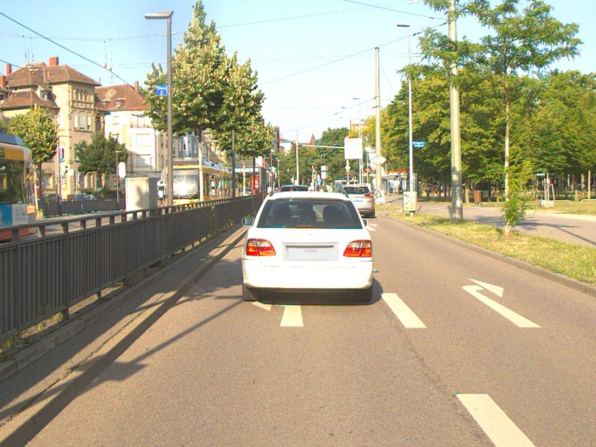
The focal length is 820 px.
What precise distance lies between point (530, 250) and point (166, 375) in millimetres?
12369

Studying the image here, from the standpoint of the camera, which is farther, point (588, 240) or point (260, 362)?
point (588, 240)

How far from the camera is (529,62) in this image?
2093cm

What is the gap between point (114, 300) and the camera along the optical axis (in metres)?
9.90

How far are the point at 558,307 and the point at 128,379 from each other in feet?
20.4

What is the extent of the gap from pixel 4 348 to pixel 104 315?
8.00 feet

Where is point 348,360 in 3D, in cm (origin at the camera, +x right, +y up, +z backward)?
(47, -120, -757)

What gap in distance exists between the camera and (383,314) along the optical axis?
10264mm

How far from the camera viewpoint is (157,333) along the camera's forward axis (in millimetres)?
9008

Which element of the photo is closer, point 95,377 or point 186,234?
point 95,377

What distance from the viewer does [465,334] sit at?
890 cm

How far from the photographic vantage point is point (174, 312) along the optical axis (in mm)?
10434

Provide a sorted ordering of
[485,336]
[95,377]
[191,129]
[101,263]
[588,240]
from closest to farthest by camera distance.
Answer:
[95,377] → [485,336] → [101,263] → [588,240] → [191,129]

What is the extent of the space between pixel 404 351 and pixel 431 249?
12.4 metres

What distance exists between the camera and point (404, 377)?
6881mm

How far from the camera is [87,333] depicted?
820cm

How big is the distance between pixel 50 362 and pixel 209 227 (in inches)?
574

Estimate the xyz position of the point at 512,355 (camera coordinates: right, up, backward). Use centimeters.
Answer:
(205, -120, -784)

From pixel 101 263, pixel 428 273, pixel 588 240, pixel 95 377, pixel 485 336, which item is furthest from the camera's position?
pixel 588 240

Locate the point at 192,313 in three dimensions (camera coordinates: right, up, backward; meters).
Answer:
(-1.33, -1.08, -10.39)

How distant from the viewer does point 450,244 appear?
21.9 meters

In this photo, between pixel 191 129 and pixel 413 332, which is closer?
pixel 413 332

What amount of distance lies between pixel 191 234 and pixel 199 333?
8.77 metres
